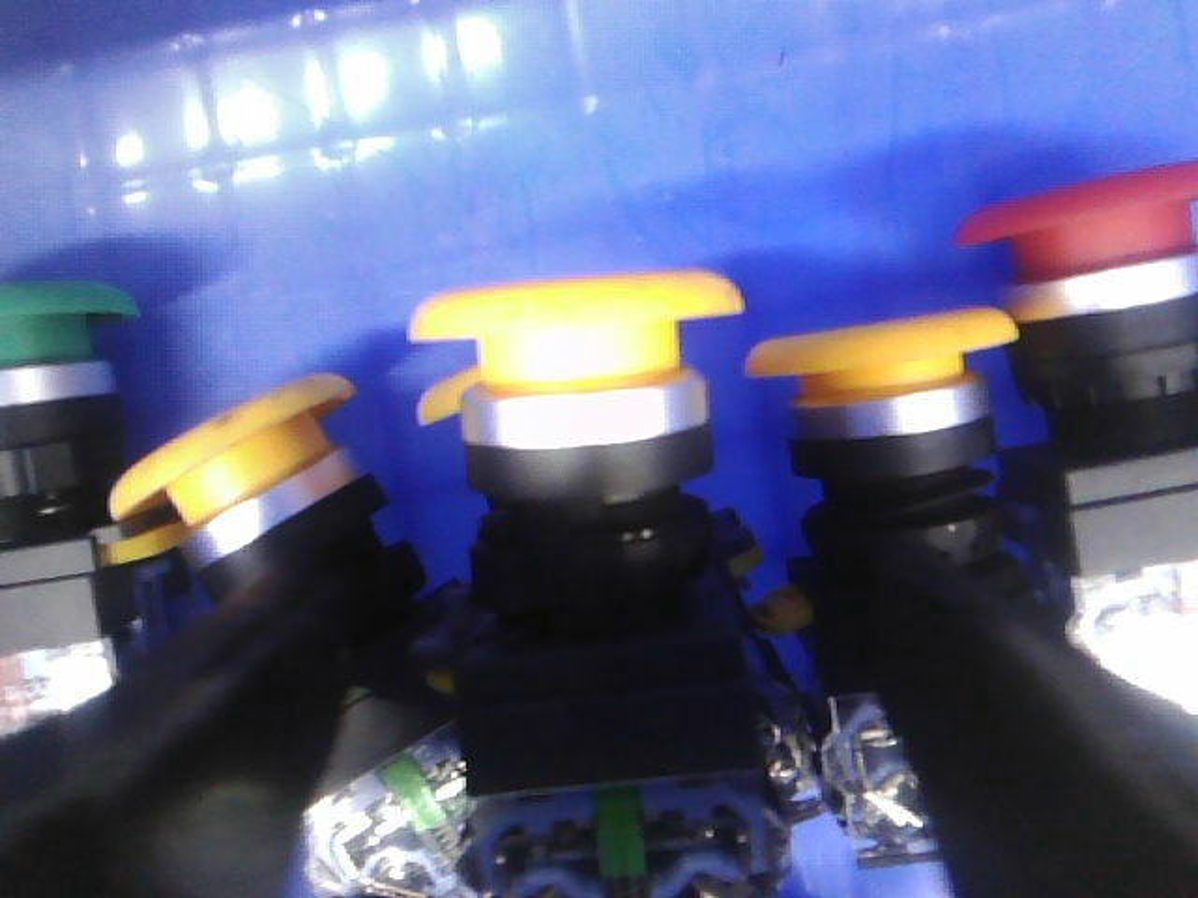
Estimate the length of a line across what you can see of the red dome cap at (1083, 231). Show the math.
Real size ≈ 1.2 cm
Opposite edges: (1074, 186), (1091, 270)
Size in pixels = √((1091 - 1074)² + (270 - 186)²) = 86 px
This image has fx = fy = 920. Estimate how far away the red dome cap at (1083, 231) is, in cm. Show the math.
Depth = focal length · real size / size in pixels = 920 · 1.2 / 86 = 12.8 cm
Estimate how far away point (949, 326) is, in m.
0.125
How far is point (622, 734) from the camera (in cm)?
10.0
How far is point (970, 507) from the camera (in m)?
0.130
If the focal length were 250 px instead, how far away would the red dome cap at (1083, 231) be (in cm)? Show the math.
Depth = focal length · real size / size in pixels = 250 · 1.2 / 86 = 3.5 cm
